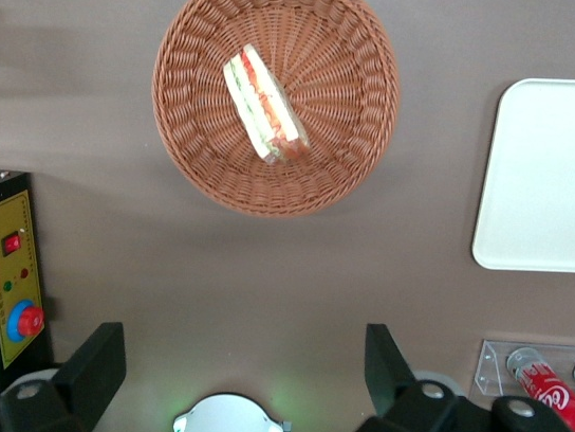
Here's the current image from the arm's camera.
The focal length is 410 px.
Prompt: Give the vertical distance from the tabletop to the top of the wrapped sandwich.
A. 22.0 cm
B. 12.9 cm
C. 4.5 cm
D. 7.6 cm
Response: B.

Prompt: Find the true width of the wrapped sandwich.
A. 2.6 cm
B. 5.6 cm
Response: B.

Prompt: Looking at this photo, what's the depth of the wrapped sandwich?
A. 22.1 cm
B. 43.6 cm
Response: B.

